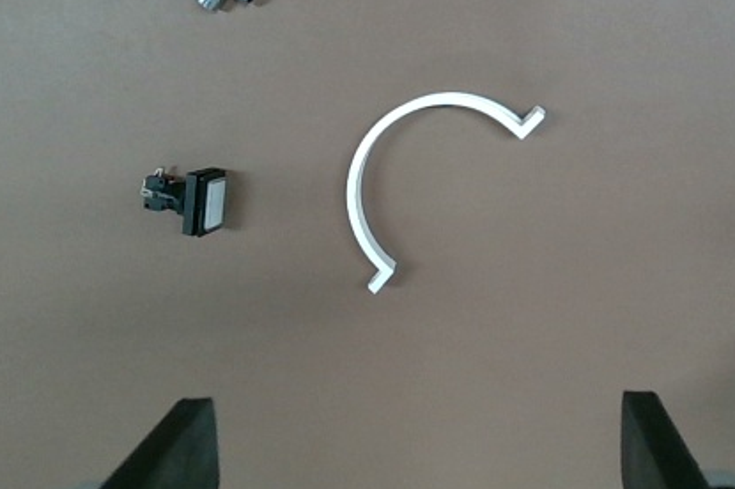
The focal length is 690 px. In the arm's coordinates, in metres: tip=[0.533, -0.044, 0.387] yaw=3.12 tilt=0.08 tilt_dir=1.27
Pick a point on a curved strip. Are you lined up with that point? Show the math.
Curved strip: at (518, 124)
Spot straight below the gripper: (464, 144)
Error right in the image: about 0.042 m
Error up in the image: about 0.019 m
Image right, in the arm's axes = (cos(yaw), sin(yaw)) = (cos(3.12), sin(3.12)) = (-1.000, 0.022)
Image up, in the arm's axes = (-sin(yaw), cos(yaw)) = (-0.022, -1.000)
Move = error right * image right + error up * image up = 0.042 * (-1.000, 0.022) + 0.019 * (-0.022, -1.000) = (-0.042, -0.018) m
Target = tip + move = (0.533, -0.044) + (-0.042, -0.018) = (0.491, -0.062) m
Length of the move = sqrt((-0.042)^2 + (-0.018)^2) = 0.046 m
Lined up (within 0.02 m)? 0.046 >= 0.02, so no
